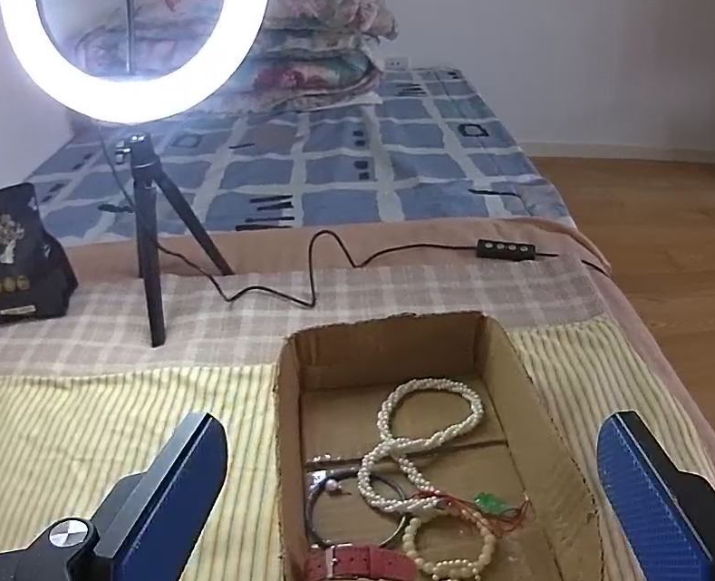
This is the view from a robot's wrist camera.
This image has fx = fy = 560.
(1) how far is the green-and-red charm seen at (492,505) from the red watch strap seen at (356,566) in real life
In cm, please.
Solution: 12.6
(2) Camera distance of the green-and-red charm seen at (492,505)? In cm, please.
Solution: 35.6
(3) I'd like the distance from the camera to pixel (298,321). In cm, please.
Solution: 55.5
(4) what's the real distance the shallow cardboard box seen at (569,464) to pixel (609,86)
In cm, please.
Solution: 170.2
